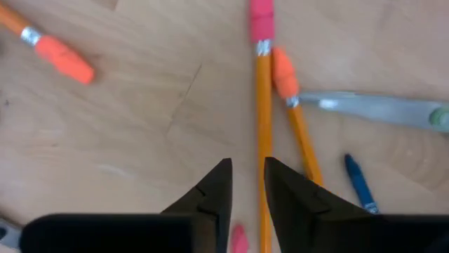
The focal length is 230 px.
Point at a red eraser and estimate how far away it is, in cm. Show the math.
Pixel: (262, 16)
Endpoints: (250, 21), (273, 21)
Apparent size = 273 - 250 = 23 px
True size ≈ 1.1 cm
Distance = focal length · true size / apparent size = 230 · 1.1 / 23 = 11.0 cm
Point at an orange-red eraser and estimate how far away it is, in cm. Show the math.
Pixel: (53, 51)
Endpoints: (58, 69), (72, 50)
Apparent size = √((72 - 58)² + (69 - 50)²) = 24 px
True size ≈ 1.2 cm
Distance = focal length · true size / apparent size = 230 · 1.2 / 24 = 11.5 cm
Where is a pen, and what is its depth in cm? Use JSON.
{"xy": [353, 168], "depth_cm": 14.2}
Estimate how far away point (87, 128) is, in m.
0.12
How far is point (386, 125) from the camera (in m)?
0.14
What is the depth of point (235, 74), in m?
0.12
